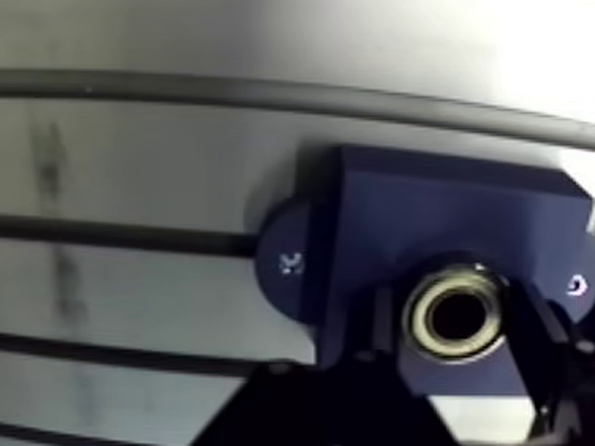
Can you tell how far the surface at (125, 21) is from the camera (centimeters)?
Estimated at 16.6 centimeters.
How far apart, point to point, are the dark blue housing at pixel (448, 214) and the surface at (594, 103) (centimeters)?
Looks like 6.3 centimeters.
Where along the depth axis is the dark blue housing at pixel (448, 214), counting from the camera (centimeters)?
16.7 centimeters.
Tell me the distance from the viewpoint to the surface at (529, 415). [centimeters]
It's 23.0 centimeters away.
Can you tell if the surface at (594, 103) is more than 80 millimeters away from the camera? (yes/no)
Yes
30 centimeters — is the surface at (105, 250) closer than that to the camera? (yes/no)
Yes
